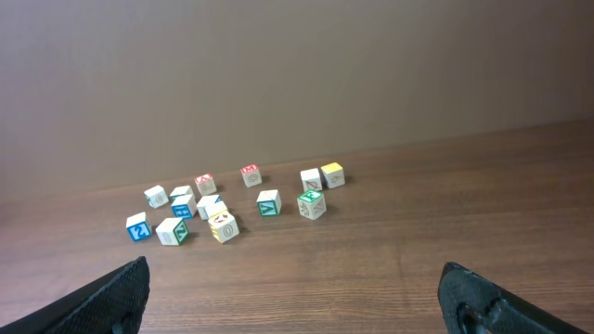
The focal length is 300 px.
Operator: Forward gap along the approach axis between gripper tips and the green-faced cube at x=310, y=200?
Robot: 0.302 meters
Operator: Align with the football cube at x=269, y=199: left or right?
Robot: left
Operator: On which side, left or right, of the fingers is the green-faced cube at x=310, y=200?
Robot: right
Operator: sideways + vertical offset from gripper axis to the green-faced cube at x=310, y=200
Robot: right by 0.021 meters, down by 0.154 meters
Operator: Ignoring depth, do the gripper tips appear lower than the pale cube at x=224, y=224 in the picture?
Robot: yes
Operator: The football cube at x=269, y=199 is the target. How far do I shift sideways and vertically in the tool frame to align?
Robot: left by 0.040 meters, down by 0.166 meters
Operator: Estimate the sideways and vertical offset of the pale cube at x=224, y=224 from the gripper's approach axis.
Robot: left by 0.100 meters, down by 0.177 meters
